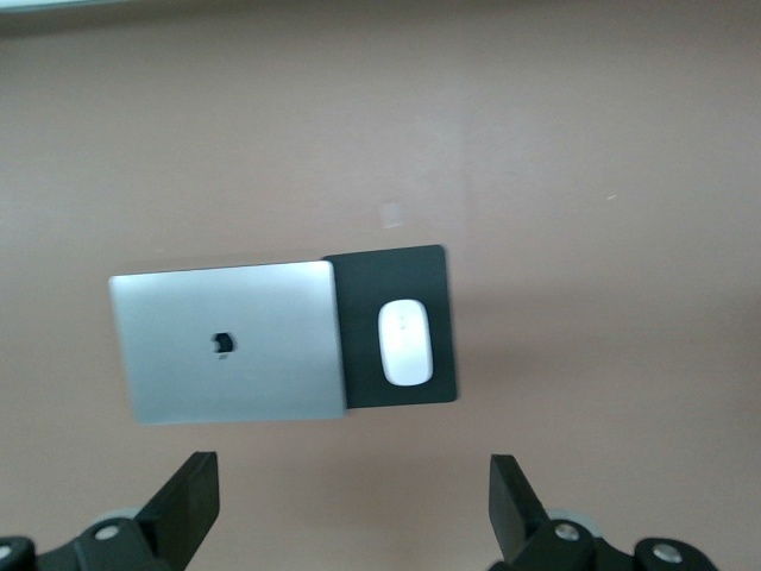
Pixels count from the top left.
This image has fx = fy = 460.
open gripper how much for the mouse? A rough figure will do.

Just about 63 mm.

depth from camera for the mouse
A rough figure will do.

I'd say 593 mm.

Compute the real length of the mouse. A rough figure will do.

I'd say 114 mm.

